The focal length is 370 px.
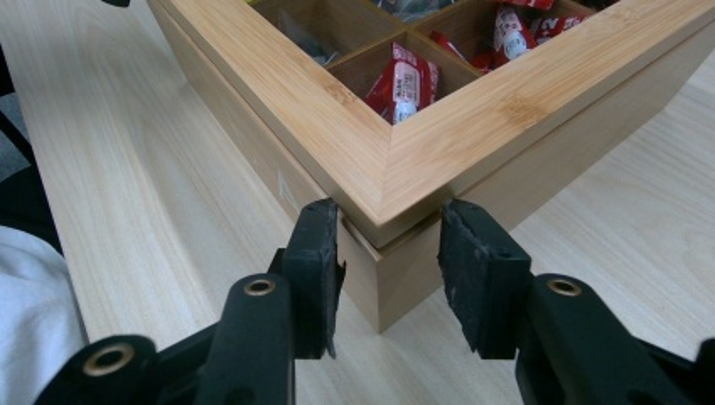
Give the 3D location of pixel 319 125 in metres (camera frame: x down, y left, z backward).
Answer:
(-0.020, 0.009, -0.095)

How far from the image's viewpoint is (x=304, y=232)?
0.079 m

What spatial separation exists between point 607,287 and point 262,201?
0.176 meters

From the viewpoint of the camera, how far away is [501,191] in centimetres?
12.1

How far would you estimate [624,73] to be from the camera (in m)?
0.116

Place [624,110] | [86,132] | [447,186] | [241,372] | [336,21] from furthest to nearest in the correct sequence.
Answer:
[86,132]
[336,21]
[624,110]
[447,186]
[241,372]

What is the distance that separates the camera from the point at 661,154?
0.208 metres

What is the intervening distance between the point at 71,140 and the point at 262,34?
0.196 metres

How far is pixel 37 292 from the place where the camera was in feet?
0.622

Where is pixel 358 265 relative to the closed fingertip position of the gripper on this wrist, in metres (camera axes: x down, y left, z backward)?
(0.010, 0.008, 0.004)

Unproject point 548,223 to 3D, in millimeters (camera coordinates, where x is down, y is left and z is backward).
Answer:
(10, -99, -186)

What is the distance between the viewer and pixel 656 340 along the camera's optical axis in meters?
0.153

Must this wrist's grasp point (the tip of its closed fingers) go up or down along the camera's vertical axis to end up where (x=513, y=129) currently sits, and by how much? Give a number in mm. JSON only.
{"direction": "up", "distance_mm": 27}

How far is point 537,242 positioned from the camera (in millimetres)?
181

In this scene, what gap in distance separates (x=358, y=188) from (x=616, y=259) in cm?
15.6

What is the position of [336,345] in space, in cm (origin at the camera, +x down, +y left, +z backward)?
(6.1, 0.8, -15.8)

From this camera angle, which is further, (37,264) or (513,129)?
(37,264)

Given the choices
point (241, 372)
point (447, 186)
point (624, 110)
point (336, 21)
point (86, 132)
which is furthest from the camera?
point (86, 132)

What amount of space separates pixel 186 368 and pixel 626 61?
14.0cm

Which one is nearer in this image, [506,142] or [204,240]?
[506,142]

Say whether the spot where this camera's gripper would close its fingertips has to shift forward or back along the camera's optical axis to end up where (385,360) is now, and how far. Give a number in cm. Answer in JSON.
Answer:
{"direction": "forward", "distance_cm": 4.2}

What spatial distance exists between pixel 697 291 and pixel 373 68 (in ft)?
0.578

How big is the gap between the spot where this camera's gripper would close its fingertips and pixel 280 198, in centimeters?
9.2

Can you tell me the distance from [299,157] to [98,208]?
172 mm

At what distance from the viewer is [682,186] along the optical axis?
195 millimetres

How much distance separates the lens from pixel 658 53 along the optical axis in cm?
13.0

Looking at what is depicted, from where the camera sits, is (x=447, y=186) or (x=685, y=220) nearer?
(x=447, y=186)
